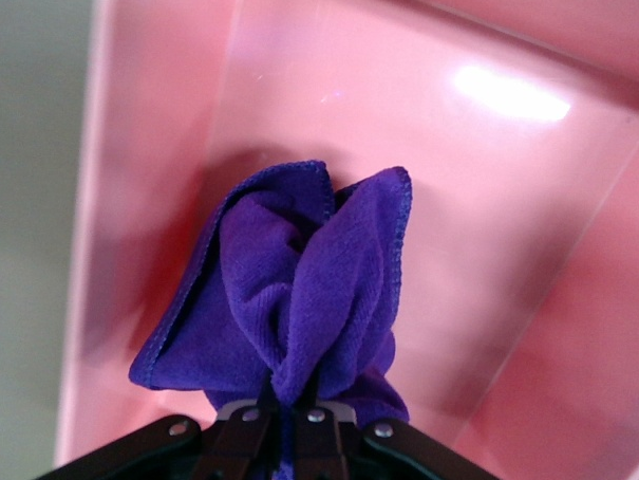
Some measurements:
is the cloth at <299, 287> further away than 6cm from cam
yes
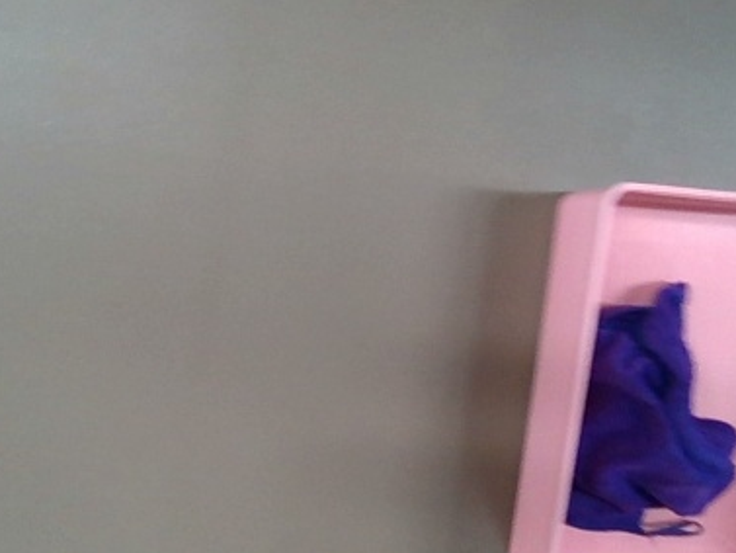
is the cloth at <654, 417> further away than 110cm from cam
no
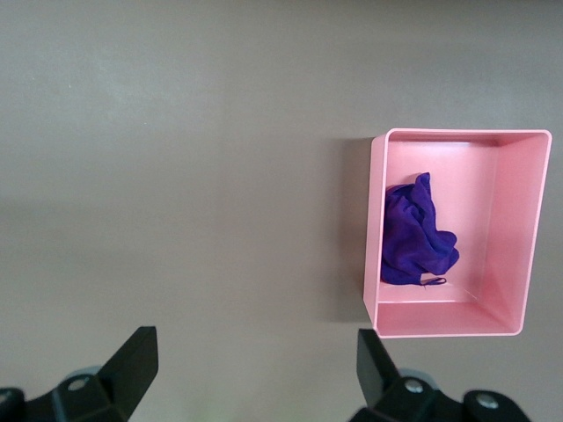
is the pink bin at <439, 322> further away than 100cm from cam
no
